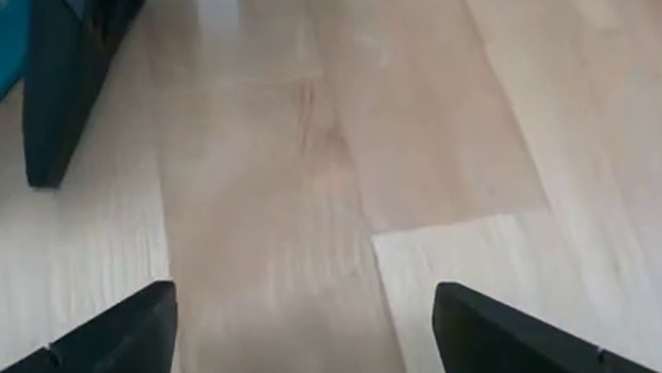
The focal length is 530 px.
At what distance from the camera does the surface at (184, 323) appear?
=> 11.3 cm
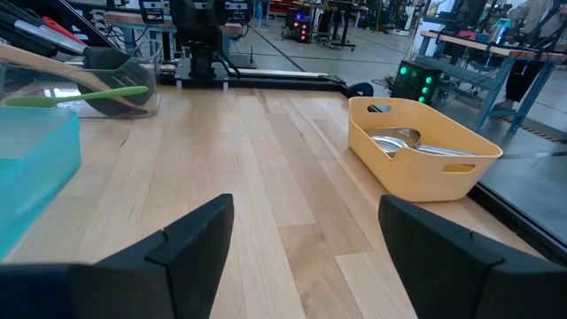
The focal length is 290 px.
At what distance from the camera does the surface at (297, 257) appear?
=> 27.9 cm
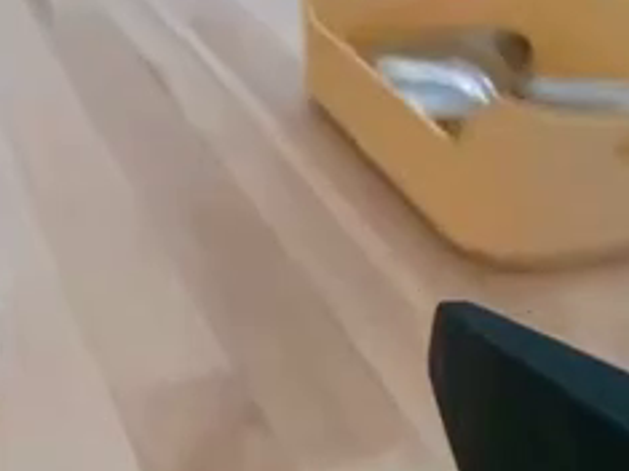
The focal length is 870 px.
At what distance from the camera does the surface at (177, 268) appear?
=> 35.3 cm
